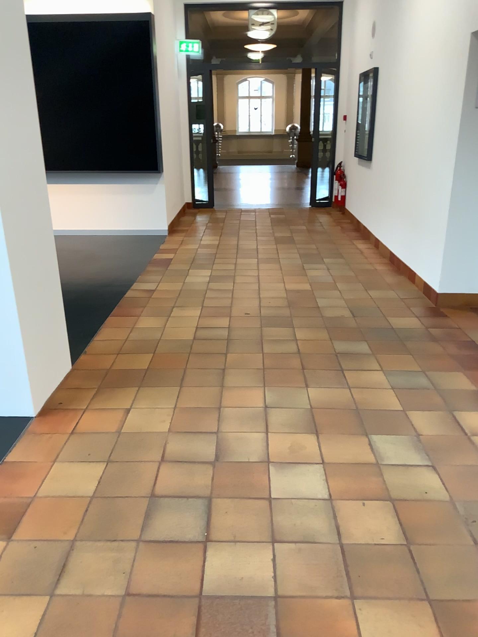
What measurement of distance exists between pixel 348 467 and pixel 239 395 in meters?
0.85

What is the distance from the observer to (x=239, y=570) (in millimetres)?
1864

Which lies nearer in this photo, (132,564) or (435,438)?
(132,564)

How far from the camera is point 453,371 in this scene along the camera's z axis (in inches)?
133

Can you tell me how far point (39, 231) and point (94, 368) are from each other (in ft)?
3.33

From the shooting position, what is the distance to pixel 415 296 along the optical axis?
15.5 feet

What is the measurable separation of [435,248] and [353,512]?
2961mm

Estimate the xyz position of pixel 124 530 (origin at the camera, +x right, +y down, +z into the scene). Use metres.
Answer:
(-0.44, 0.85, 2.05)

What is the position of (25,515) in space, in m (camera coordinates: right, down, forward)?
(-0.86, 0.82, 2.14)

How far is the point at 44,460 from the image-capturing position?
2488mm

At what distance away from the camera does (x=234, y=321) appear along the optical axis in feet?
13.8

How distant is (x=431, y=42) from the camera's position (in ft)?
15.3

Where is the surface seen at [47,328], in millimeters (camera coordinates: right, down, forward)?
(-1084, 96, 3008)

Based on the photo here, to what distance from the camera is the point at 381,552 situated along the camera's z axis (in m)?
1.94

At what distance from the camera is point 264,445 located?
102 inches

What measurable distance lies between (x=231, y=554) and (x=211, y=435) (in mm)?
802

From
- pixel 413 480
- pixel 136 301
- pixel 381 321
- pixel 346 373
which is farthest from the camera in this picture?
pixel 136 301

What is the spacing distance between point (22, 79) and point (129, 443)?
1.86 m

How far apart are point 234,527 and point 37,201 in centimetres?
188

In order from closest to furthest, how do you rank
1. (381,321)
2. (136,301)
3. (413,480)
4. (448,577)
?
1. (448,577)
2. (413,480)
3. (381,321)
4. (136,301)

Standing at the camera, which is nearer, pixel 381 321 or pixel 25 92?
pixel 25 92

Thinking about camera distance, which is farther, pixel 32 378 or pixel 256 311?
pixel 256 311

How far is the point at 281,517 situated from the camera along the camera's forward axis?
83.3 inches
